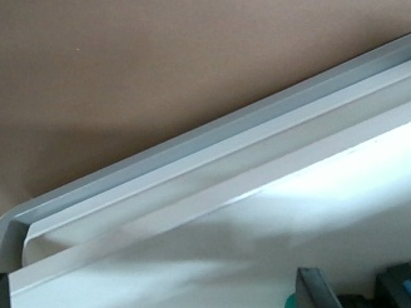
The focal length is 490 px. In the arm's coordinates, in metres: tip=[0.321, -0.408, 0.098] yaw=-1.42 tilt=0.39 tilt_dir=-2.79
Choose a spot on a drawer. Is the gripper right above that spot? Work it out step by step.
Drawer: pixel (284, 181)
Where the gripper would land: (154, 251)
Error right in the image: about 0.046 m
Error up in the image: about 0.027 m
Image right, in the arm's axes = (cos(yaw), sin(yaw)) = (cos(-1.42), sin(-1.42)) = (0.150, -0.989)
Image up, in the arm's axes = (-sin(yaw), cos(yaw)) = (0.989, 0.150)
Move = error right * image right + error up * image up = 0.046 * (0.150, -0.989) + 0.027 * (0.989, 0.150) = (0.034, -0.041) m
Goal = tip + move = (0.321, -0.408) + (0.034, -0.041) = (0.355, -0.449) m
Distance to move = sqrt(0.034^2 + (-0.041)^2) = 0.053 m
Lined up (within 0.02 m)? 0.053 >= 0.02, so no
